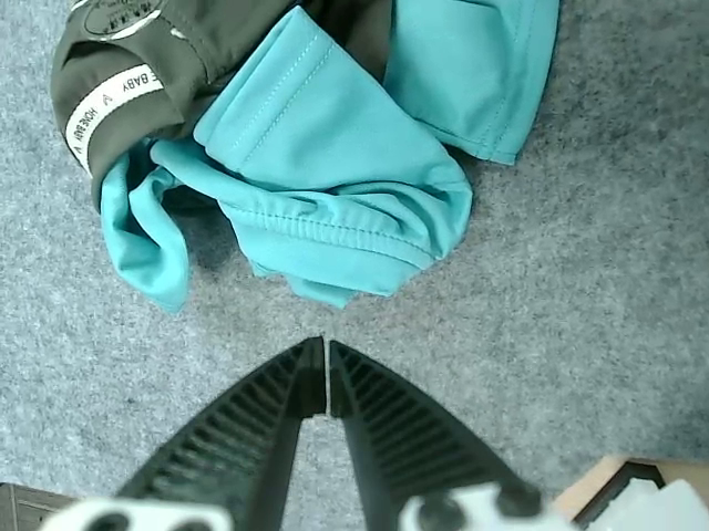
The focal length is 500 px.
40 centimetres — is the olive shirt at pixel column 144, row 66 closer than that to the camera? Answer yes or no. yes
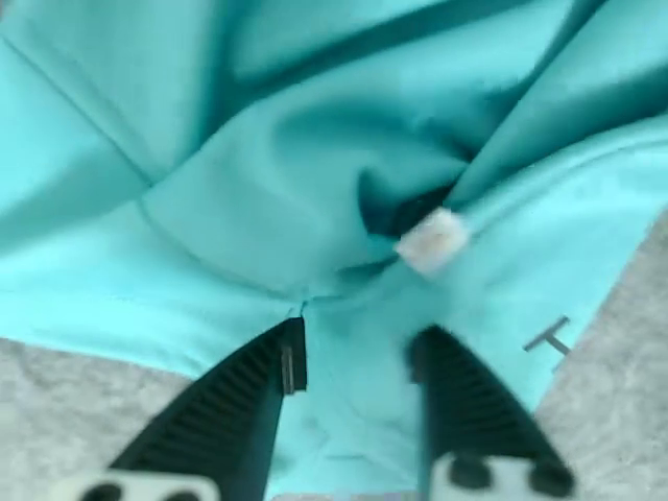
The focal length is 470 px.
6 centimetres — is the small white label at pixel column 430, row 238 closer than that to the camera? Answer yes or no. no
